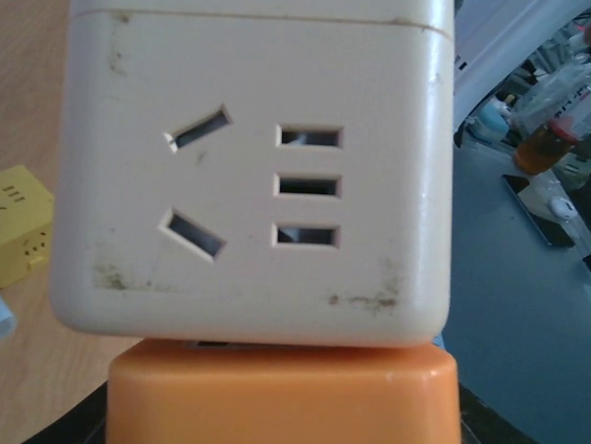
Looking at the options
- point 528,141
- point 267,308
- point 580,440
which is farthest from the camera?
point 528,141

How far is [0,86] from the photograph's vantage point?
0.424m

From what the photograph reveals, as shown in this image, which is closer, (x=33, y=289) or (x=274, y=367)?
(x=274, y=367)

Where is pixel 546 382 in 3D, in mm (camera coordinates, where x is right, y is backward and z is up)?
(306, -502, -196)

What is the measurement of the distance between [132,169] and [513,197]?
0.838m

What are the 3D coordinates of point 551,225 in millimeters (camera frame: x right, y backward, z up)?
(470, -761, -6)

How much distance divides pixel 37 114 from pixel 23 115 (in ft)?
0.042

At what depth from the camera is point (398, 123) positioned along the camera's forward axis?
54 millimetres

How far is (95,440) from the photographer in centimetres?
5.9

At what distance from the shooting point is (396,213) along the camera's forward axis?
54mm

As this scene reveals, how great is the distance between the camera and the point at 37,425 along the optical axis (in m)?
0.265

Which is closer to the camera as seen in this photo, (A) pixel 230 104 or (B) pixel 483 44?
(A) pixel 230 104

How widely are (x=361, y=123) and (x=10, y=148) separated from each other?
0.439 m

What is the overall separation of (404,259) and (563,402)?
22.72 inches

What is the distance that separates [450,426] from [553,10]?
43.5 cm

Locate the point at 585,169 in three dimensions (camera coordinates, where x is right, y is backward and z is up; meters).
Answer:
(2.186, -3.135, 0.394)

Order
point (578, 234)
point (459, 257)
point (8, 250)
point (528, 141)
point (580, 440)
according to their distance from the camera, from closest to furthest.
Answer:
point (8, 250), point (580, 440), point (459, 257), point (578, 234), point (528, 141)

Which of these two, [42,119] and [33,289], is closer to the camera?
[33,289]

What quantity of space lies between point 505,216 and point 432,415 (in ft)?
2.445

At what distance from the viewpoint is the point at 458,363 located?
0.460 m

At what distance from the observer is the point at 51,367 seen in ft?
0.949

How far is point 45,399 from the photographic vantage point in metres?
0.276

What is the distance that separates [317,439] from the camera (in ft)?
0.178
